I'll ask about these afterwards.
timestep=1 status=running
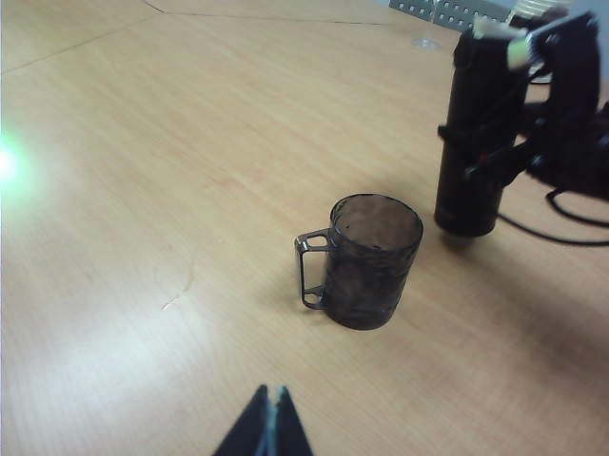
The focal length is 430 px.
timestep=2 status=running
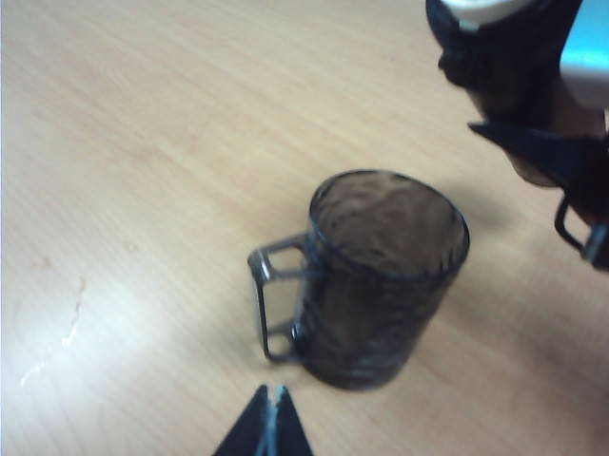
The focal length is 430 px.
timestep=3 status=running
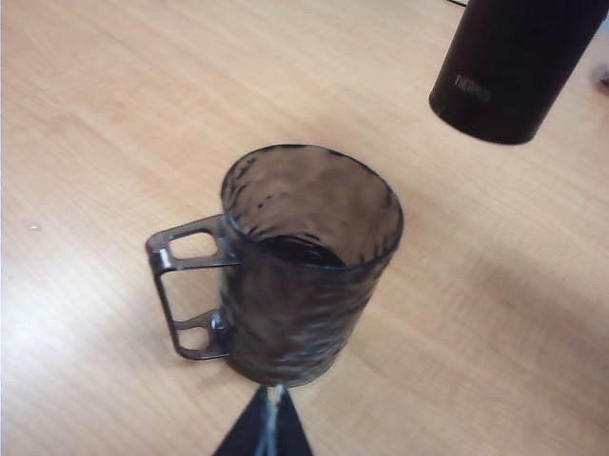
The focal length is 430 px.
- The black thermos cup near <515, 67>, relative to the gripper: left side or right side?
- Right
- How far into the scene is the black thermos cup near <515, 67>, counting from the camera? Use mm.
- Around 201 mm
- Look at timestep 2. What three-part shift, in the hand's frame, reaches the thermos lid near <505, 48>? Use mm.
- Right by 81 mm; up by 60 mm; forward by 112 mm
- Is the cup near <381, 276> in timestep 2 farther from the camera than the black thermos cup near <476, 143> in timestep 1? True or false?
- False
